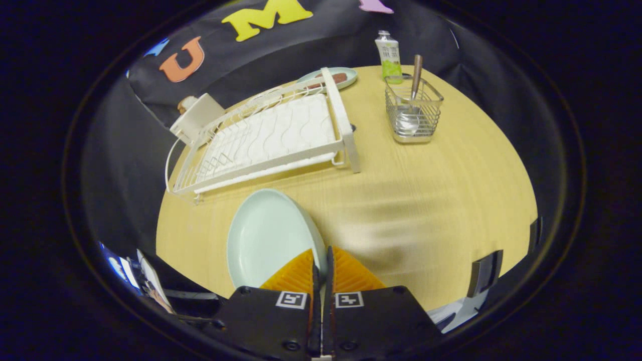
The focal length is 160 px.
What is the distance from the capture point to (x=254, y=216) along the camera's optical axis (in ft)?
0.71

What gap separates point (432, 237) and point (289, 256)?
177 millimetres

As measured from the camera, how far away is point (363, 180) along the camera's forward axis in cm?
23.1

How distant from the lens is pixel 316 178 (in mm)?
256

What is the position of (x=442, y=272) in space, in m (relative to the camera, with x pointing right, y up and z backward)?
(0.143, -0.123, -0.125)

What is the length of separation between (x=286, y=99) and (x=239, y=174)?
13.79 inches

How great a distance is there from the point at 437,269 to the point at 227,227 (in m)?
0.34

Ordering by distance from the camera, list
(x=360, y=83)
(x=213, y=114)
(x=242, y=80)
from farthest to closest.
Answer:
(x=242, y=80) → (x=213, y=114) → (x=360, y=83)

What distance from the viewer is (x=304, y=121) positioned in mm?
326

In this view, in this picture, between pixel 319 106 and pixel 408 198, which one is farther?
pixel 319 106

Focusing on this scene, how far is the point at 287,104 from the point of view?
373 mm

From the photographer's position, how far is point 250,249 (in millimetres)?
202

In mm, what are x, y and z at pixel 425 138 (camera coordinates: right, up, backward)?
(160, 85, -213)

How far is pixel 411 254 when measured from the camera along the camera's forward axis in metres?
0.15

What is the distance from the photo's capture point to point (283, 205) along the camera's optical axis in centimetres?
19.4

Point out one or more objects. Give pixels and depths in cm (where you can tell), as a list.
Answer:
- small tube [388, 55]
- dish rack [271, 135]: 33.7 cm
- wire basket [414, 110]
- wooden table [427, 200]: 18.5 cm

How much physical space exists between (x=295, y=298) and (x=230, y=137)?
0.48 meters

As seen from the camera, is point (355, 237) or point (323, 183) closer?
point (355, 237)
